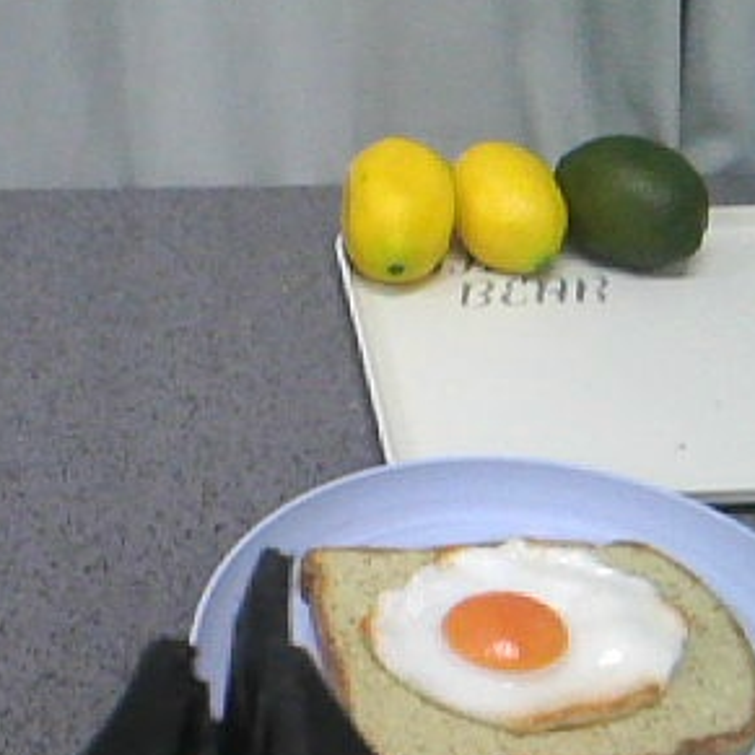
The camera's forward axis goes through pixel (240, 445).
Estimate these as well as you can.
Query: What translation vector, in mm, points from the camera to the fried egg? Axes: x right, y down, z forward.
Result: 95, 64, 418
